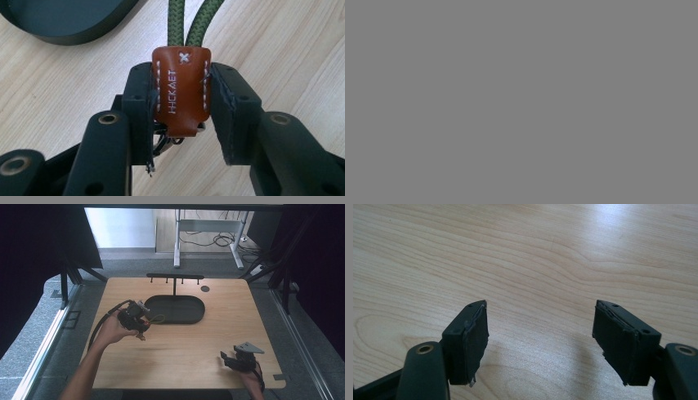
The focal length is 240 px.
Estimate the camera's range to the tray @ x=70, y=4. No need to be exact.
0.25 m

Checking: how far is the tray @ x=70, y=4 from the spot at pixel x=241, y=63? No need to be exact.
0.20 m

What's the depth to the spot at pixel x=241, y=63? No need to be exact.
0.25 m

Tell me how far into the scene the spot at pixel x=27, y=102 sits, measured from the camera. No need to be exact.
0.25 m

